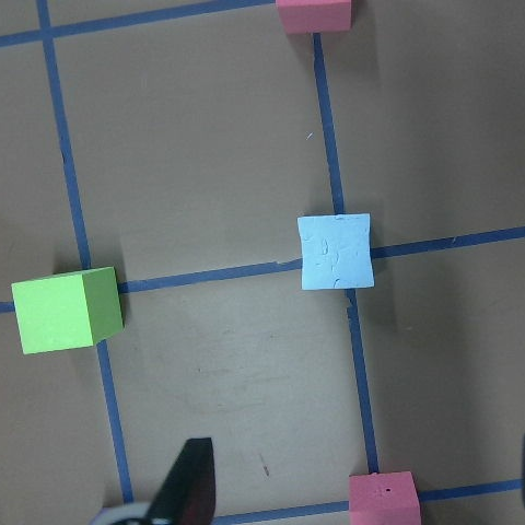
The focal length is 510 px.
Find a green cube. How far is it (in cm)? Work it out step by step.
Position in the image: (66, 311)
Edge pixels: (62, 273), (73, 347)
Apparent size = sqrt((73 - 62)^2 + (347 - 273)^2) = 75 px
True size ≈ 6.3 cm
Depth = focal length * true size / apparent size = 510 * 6.3 / 75 = 42.8 cm
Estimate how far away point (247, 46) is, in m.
0.456
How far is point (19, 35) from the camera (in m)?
0.461
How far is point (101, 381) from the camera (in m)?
0.489
